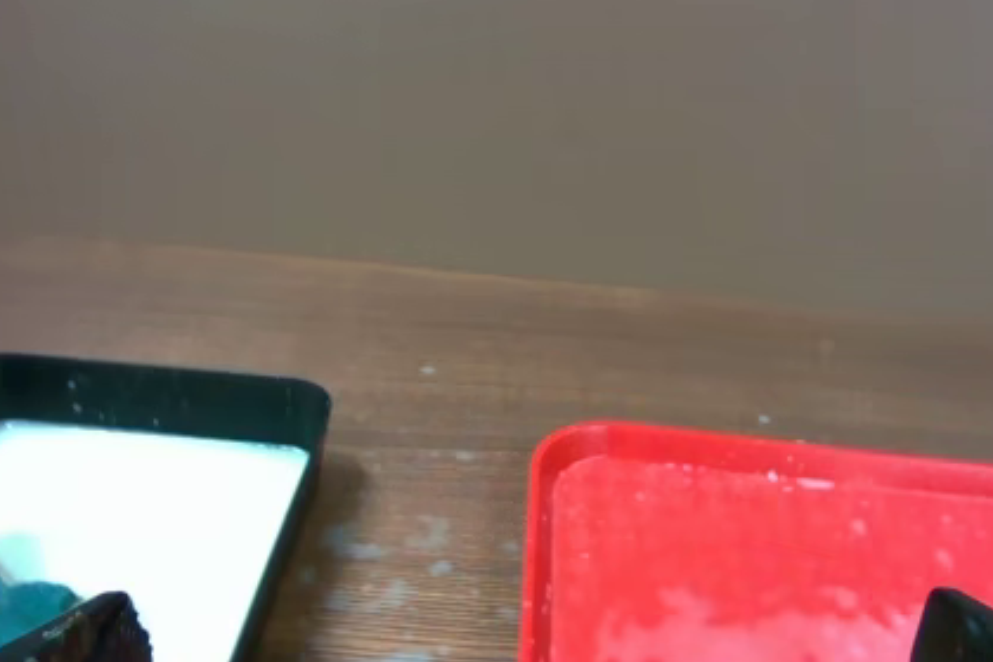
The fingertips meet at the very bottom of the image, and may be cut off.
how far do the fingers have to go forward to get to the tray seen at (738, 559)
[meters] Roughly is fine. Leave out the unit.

0.21

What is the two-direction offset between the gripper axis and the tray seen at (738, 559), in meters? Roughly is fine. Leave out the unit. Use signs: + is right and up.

(0.10, -0.17)

